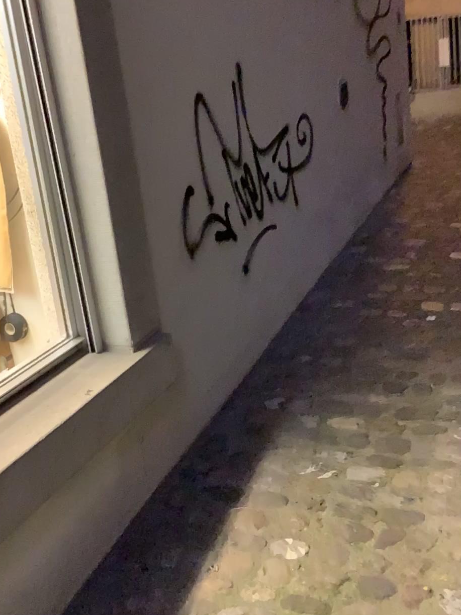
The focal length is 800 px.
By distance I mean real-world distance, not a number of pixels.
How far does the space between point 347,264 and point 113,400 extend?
185 cm

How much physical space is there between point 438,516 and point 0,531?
1.00 metres

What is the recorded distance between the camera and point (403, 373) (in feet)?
8.45

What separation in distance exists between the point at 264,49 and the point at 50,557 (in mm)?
1895

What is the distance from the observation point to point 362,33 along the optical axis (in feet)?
13.3

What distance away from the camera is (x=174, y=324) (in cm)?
227

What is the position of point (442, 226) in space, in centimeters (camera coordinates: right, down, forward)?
(102, -39, 384)

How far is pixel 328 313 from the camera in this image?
3052 millimetres

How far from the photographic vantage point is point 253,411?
247 cm

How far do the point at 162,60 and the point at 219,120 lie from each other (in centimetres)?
40

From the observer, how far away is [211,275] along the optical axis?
8.25 ft

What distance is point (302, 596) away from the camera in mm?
1748

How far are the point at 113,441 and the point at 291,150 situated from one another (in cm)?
158

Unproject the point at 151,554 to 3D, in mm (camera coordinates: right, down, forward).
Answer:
(-185, 578, 1931)

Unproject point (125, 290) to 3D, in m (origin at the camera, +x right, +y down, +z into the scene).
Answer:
(-0.27, -0.04, 2.04)

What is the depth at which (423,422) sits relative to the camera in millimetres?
2306

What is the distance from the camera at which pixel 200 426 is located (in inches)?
95.6
